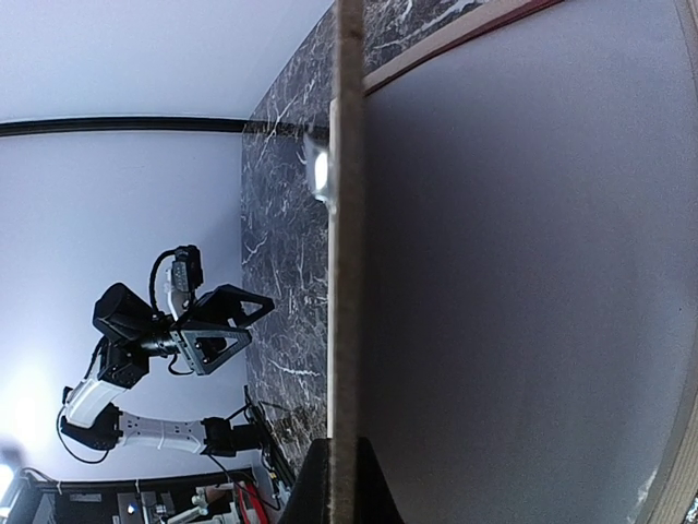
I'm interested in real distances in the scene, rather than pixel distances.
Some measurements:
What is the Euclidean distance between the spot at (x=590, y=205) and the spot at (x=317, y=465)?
approx. 154 millimetres

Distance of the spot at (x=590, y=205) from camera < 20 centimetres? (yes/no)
yes

